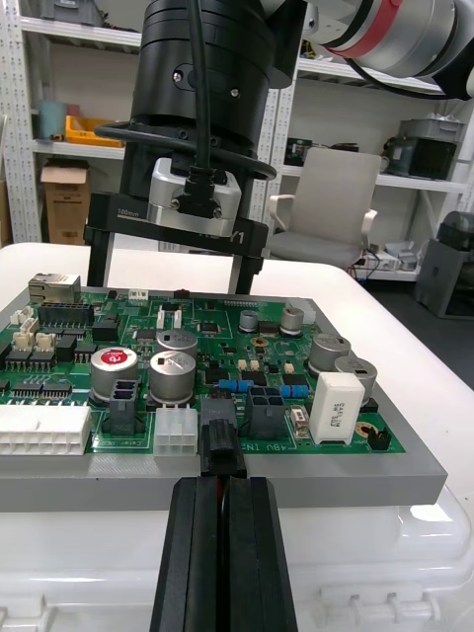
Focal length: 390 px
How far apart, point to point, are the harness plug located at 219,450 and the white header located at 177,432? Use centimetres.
about 2.1 cm
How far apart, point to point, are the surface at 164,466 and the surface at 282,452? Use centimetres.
about 4.0 cm
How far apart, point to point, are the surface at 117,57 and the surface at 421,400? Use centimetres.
about 264.2 cm
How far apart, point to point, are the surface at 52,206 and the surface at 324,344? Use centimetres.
about 246.7 cm
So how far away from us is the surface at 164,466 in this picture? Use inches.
about 4.8 in
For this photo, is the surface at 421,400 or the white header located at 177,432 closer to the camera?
the white header located at 177,432
